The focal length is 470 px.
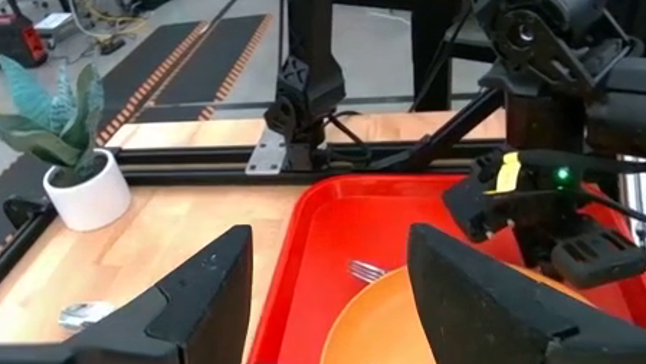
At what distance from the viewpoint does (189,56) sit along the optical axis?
10.522 feet

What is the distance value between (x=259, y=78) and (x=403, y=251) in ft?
7.939

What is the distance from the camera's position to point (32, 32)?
11.051 feet

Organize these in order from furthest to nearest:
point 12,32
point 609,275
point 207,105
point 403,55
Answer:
point 12,32 > point 403,55 > point 207,105 > point 609,275

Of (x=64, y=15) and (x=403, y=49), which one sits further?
(x=64, y=15)

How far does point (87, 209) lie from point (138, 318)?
0.612 meters

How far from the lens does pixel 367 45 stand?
3.121 metres

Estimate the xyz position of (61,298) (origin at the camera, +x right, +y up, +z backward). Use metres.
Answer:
(-0.309, -0.138, -0.532)

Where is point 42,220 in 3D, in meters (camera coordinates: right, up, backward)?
(-0.395, -0.055, -0.629)

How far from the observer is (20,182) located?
2251mm

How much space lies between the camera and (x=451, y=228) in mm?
545

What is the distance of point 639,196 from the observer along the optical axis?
47.4 cm

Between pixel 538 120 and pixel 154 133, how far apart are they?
62.8cm

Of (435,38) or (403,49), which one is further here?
(403,49)

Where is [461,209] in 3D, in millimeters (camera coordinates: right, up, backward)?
(116, -23, -403)

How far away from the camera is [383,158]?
2.098ft

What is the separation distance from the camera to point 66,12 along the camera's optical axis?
4048 millimetres

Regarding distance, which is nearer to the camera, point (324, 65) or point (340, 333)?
point (340, 333)

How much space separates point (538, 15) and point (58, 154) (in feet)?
1.760

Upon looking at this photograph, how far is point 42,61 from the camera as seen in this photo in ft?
11.283

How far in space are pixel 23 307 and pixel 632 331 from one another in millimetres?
620

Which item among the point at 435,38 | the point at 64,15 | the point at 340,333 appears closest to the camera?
the point at 340,333

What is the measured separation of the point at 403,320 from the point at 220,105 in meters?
2.270
